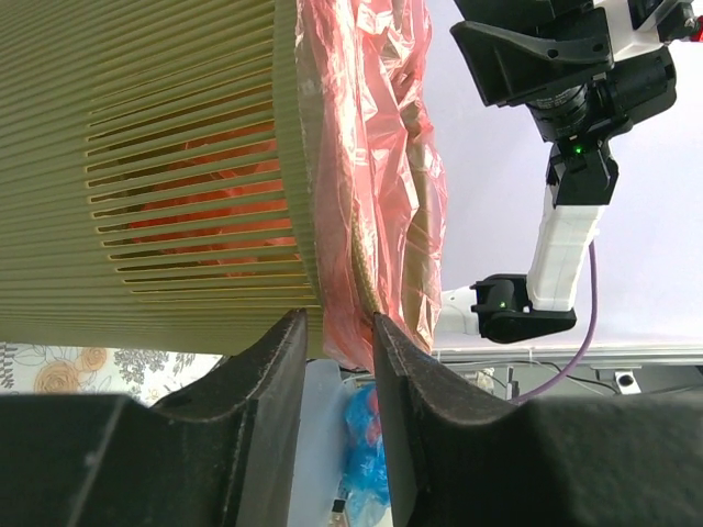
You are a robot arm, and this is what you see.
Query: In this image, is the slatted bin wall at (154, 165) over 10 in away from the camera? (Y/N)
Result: N
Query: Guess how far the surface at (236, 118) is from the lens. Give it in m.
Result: 0.142 m
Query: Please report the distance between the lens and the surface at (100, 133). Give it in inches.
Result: 6.4 in
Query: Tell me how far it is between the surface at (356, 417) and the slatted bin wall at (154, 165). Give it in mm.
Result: 1006 mm
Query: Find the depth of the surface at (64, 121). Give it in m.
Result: 0.166 m
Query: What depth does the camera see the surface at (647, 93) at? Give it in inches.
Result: 15.7 in
